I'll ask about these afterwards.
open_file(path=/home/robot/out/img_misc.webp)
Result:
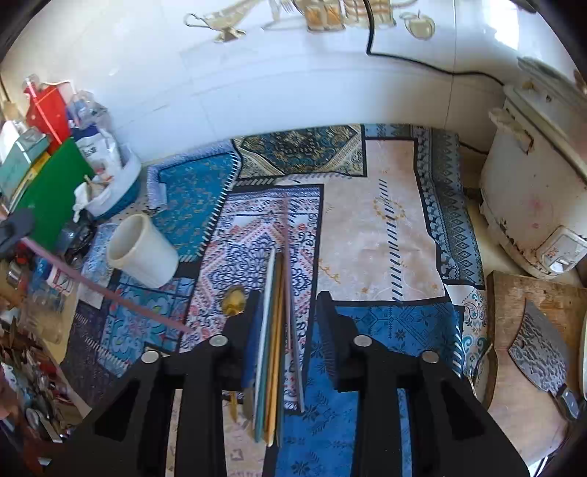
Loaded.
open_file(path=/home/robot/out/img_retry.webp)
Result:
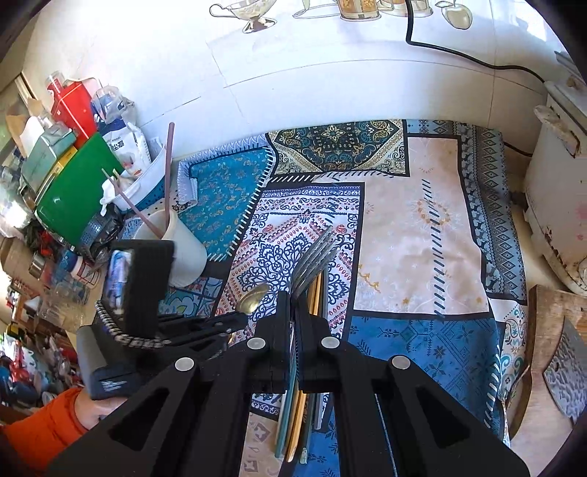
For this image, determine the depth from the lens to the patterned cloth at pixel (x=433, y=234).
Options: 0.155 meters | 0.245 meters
0.245 meters

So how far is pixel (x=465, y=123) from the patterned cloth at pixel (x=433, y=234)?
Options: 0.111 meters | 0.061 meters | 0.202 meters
0.202 meters

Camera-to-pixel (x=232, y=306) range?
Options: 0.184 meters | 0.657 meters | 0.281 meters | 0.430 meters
0.281 meters

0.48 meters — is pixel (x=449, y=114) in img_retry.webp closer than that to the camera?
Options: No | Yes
Yes

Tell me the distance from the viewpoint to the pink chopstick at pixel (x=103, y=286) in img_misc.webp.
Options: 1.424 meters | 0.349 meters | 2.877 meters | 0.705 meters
0.349 meters

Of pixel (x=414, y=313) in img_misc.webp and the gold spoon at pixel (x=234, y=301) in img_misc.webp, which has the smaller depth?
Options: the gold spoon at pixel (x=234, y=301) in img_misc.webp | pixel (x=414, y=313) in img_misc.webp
pixel (x=414, y=313) in img_misc.webp

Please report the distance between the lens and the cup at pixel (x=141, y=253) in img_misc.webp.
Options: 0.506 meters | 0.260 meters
0.260 meters

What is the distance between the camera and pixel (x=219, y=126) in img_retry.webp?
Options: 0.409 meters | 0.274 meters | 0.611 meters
0.409 meters

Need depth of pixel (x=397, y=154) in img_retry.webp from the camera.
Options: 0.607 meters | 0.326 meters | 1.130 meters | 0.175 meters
0.326 meters

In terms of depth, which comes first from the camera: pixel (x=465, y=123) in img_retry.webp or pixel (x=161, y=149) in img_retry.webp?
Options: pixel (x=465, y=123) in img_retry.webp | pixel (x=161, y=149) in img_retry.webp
pixel (x=465, y=123) in img_retry.webp

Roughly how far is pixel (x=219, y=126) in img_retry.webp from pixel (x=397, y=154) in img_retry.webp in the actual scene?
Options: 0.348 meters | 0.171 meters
0.348 meters

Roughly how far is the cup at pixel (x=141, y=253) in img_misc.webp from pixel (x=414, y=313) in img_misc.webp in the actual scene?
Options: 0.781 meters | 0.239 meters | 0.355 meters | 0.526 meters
0.355 meters

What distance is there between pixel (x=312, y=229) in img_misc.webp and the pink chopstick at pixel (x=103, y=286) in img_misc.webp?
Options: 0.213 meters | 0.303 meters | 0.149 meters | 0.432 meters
0.432 meters

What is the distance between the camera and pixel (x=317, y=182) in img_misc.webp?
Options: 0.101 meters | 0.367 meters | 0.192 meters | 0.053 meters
0.367 meters

